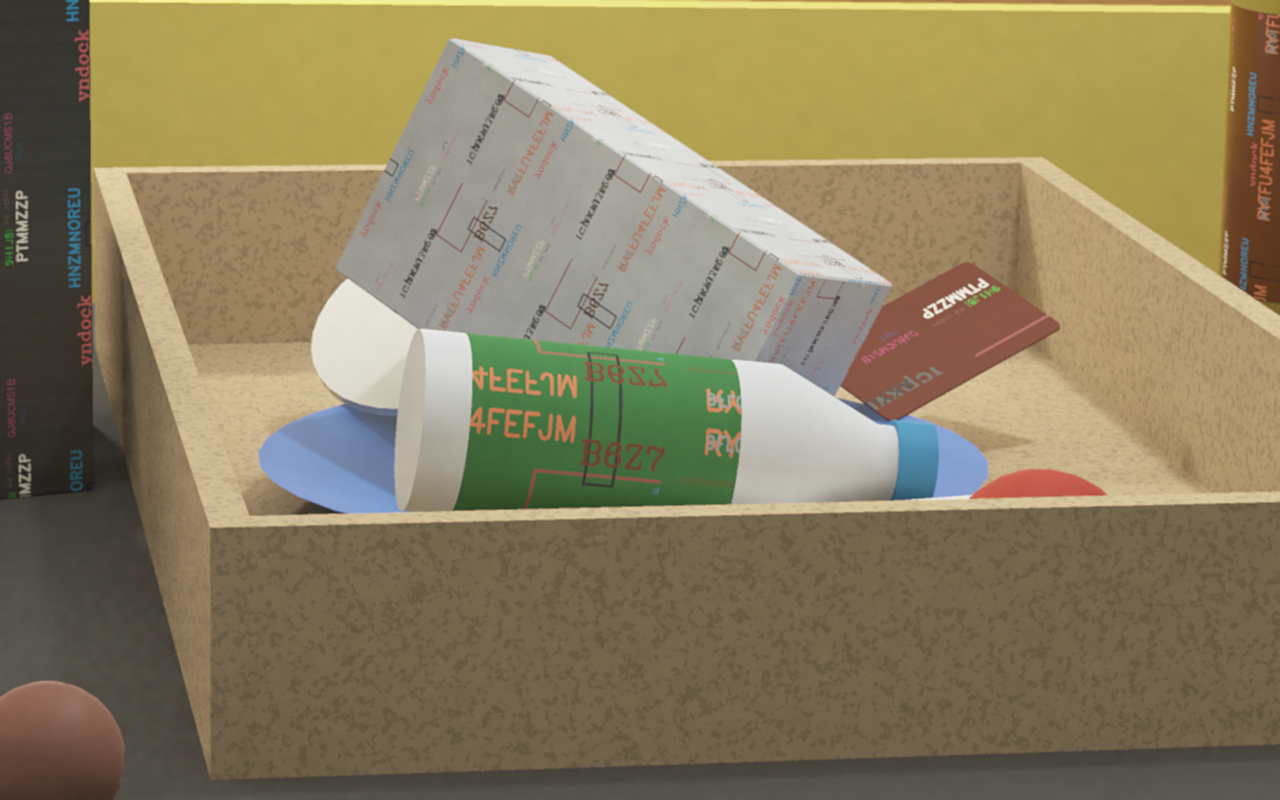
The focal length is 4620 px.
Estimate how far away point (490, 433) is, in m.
1.466
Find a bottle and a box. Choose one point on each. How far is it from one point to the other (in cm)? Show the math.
Bottle: pixel (633, 431), depth ≈ 147.5 cm
Box: pixel (593, 230), depth ≈ 158.8 cm
Difference in the image plane ≈ 7.0 cm
Depth difference = 158.8 - 147.5 = 11.3 cm
Total distance = √(difference in the image plane² + depth difference²) = √(7.0² + 11.3²) = 13.3 cm
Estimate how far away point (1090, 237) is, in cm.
184.1
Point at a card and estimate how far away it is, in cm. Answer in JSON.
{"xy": [941, 340], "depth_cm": 173.6}
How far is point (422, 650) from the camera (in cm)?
133.5
